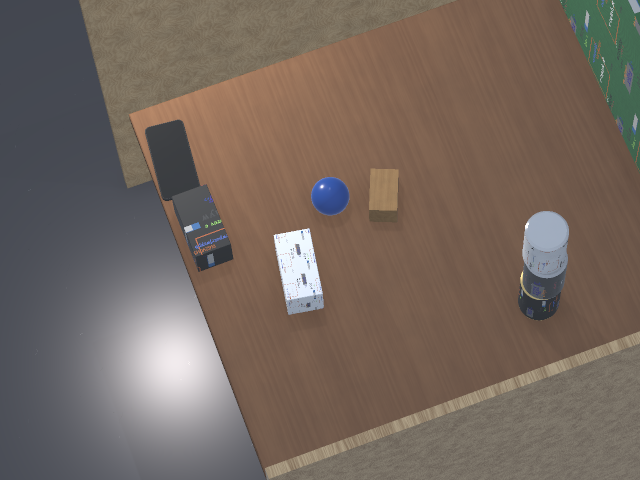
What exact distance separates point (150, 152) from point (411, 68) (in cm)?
51.4

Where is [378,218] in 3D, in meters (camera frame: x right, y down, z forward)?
(0.107, -0.039, 4.609)

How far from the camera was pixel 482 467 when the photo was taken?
460.4 cm

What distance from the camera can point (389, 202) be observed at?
457.9 cm

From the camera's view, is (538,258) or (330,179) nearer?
(538,258)

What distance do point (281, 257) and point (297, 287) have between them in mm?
65

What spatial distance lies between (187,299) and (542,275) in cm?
137.3

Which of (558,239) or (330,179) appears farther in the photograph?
(330,179)

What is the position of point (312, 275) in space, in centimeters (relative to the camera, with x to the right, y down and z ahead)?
(-1.3, 6.3, 450.9)

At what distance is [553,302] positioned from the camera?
447.3cm

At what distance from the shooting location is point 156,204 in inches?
221.39

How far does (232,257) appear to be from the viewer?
4.595 metres

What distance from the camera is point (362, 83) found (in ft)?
15.526

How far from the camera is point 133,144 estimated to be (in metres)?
5.452

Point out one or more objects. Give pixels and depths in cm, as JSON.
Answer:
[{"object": "ball", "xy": [330, 196], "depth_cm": 457.3}, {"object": "box", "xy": [299, 271], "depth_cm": 451.3}]

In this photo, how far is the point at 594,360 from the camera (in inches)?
168.04

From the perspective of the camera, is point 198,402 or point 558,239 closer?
point 558,239

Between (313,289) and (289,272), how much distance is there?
0.054 m
